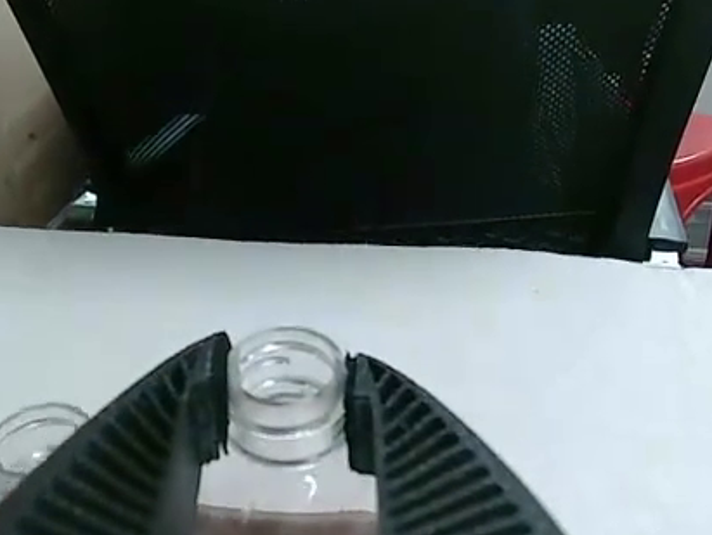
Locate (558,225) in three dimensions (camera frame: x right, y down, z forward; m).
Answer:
(0.138, -0.028, 0.544)

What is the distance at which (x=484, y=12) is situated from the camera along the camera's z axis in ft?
1.367

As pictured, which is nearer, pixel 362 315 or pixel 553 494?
pixel 553 494

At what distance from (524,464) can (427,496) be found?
0.626 feet

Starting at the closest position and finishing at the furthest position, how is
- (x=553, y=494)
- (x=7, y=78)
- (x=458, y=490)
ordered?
1. (x=458, y=490)
2. (x=553, y=494)
3. (x=7, y=78)

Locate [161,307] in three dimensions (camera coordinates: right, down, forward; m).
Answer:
(-0.092, 0.019, 0.364)

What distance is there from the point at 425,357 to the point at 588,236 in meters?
0.263

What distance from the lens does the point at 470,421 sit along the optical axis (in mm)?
298

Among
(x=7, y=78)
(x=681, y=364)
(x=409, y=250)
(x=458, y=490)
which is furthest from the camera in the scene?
(x=7, y=78)

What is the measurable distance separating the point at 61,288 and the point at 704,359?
29.4 cm

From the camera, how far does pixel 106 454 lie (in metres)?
0.102

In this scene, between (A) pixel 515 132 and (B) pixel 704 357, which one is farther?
(A) pixel 515 132

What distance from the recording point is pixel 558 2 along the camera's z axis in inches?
16.24

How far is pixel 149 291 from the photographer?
0.375m

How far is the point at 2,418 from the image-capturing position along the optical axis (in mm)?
301

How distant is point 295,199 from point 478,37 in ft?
0.563

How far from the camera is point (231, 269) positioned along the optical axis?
0.392 metres

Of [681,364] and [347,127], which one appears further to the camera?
[347,127]

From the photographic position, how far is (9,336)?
34.5 centimetres

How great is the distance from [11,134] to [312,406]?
46.60 inches

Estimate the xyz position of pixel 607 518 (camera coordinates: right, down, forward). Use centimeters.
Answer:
(8.2, 8.2, 26.0)

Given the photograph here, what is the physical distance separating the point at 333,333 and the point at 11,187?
39.63 inches

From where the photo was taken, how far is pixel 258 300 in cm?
36.9
